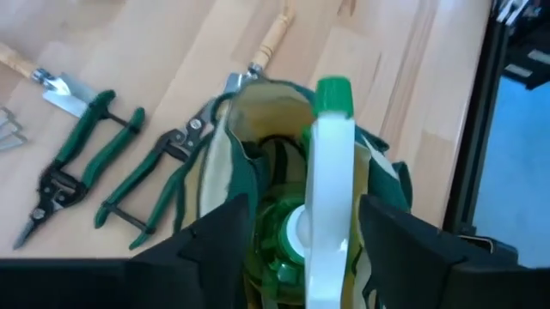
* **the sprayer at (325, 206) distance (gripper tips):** 1.0 centimetres
